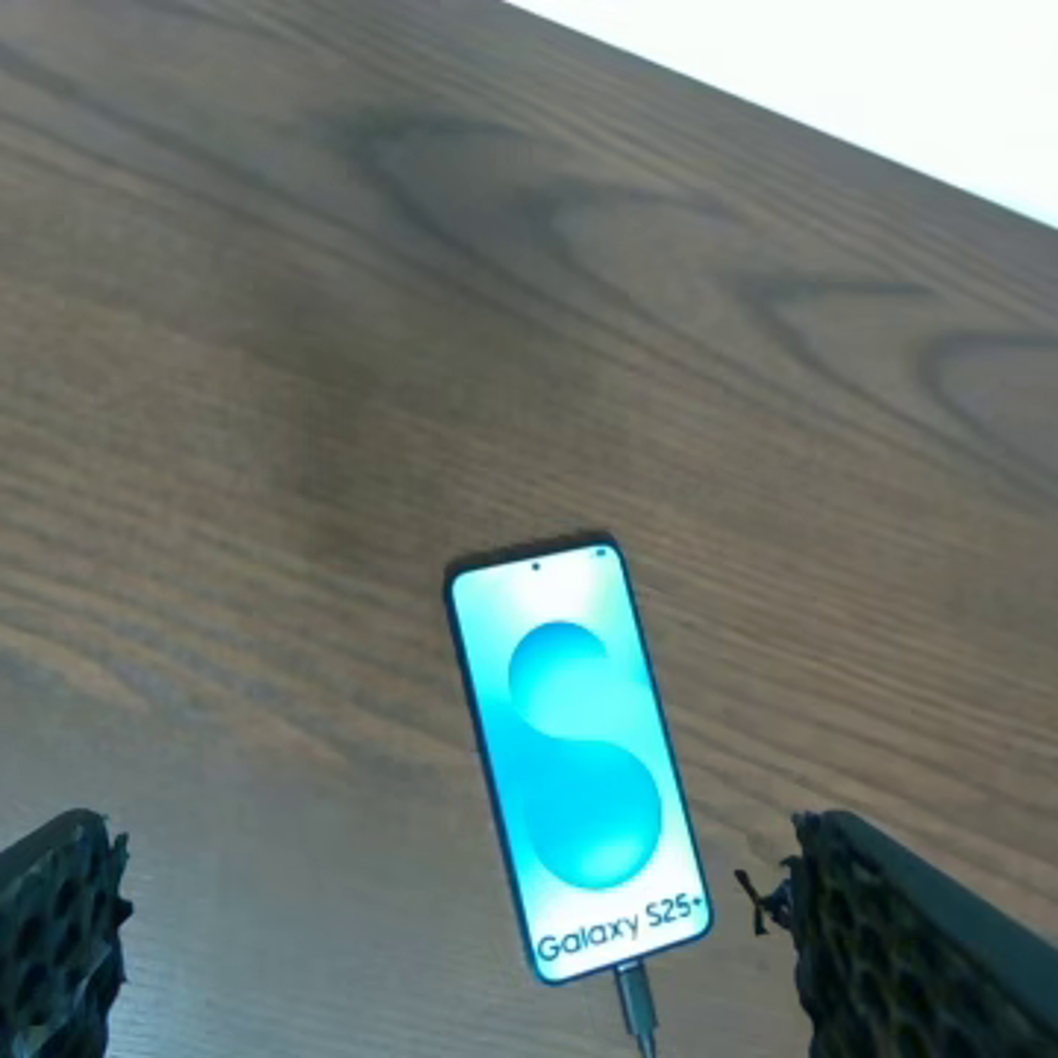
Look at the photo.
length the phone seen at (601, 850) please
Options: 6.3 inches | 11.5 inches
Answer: 6.3 inches
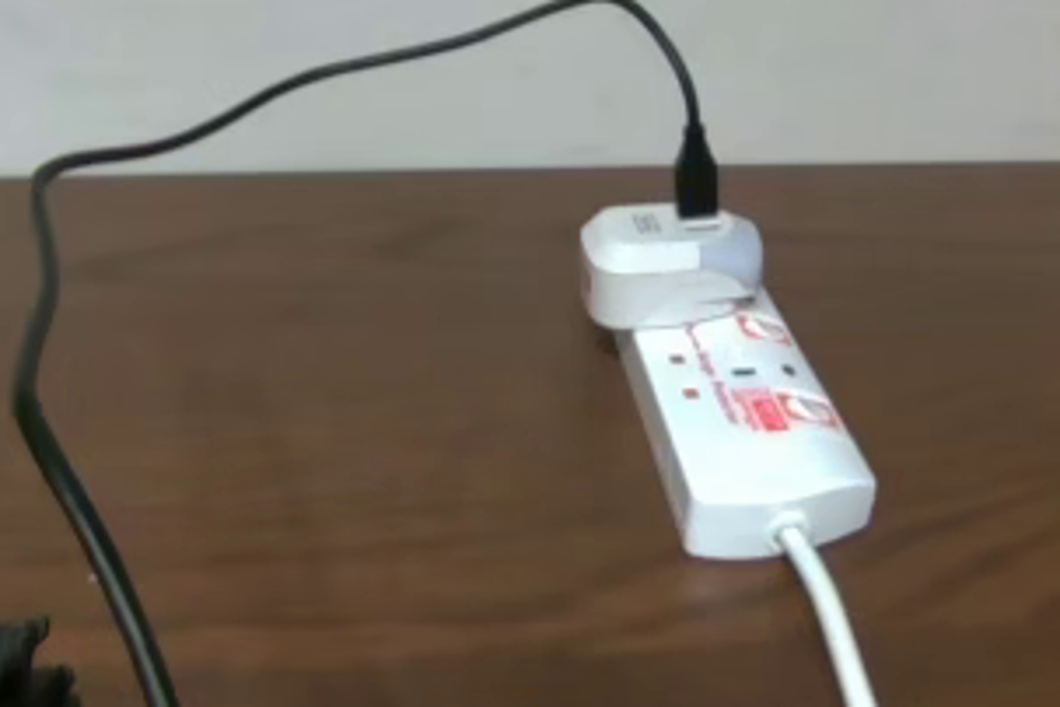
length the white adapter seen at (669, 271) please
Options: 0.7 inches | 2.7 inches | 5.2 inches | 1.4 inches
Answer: 2.7 inches
